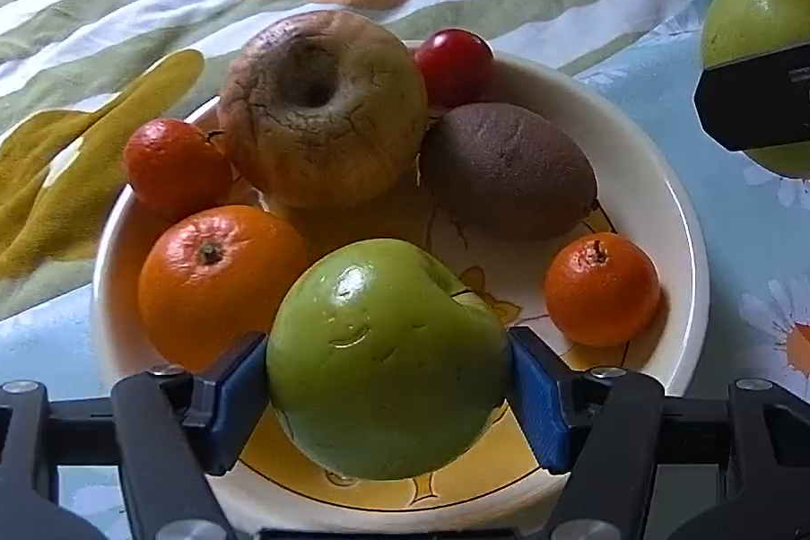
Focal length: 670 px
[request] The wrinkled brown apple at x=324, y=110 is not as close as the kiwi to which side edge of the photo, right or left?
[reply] right
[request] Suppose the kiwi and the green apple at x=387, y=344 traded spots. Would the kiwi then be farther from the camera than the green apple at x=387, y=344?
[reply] no
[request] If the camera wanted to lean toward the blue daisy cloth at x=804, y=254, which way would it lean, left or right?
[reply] right
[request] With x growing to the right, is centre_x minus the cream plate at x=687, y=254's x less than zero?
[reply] yes
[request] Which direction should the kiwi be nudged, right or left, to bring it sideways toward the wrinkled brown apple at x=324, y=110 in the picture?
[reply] left
